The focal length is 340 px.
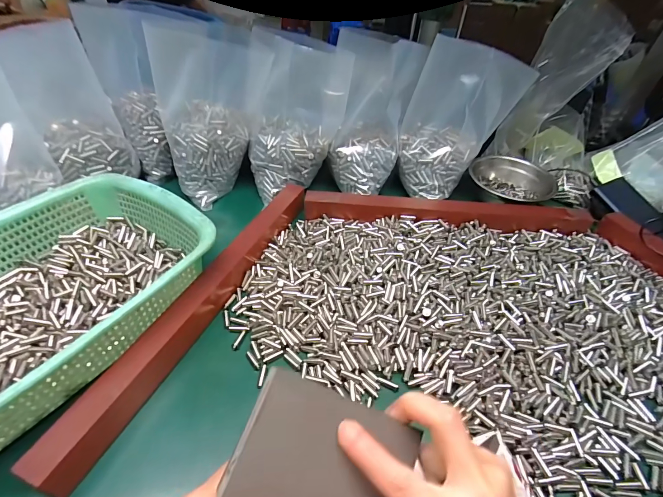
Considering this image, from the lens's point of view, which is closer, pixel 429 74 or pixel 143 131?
pixel 429 74

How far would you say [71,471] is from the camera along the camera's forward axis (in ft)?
0.798

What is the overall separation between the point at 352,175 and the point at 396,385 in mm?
307

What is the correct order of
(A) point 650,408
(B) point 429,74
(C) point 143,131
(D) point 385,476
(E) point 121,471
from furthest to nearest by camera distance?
(C) point 143,131
(B) point 429,74
(A) point 650,408
(E) point 121,471
(D) point 385,476

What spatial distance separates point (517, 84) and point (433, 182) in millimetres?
176

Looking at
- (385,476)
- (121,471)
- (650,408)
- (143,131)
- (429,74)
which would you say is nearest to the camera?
(385,476)

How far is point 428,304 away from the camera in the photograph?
1.198 ft

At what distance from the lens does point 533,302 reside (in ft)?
1.246

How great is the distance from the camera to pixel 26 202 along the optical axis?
1.246 ft

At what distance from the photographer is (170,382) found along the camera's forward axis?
1.028ft

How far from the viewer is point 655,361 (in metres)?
0.342

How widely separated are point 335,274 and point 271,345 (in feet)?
0.360

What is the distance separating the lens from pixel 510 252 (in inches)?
17.63

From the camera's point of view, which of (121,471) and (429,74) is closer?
(121,471)

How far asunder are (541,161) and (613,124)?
0.172 meters

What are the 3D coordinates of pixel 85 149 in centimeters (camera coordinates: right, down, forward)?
(-32.1, -12.9, 44.4)

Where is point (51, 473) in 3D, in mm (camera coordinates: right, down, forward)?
(-186, 150, 227)

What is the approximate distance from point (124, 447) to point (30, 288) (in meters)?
0.210

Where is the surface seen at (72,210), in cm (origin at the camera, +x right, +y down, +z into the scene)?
(-31.1, -4.6, 41.0)

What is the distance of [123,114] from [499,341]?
579mm

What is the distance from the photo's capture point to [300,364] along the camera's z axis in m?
0.330

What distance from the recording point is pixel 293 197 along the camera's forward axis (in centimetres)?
48.2

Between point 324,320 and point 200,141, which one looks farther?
point 200,141
